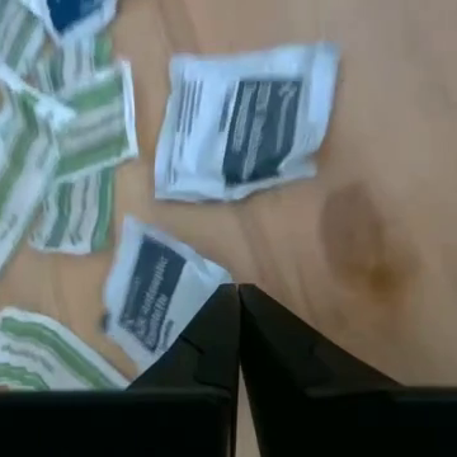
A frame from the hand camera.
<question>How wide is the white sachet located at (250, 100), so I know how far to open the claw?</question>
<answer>The white sachet located at (250, 100): about 2.2 in.</answer>
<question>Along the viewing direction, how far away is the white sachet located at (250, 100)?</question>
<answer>About 5.2 in.</answer>
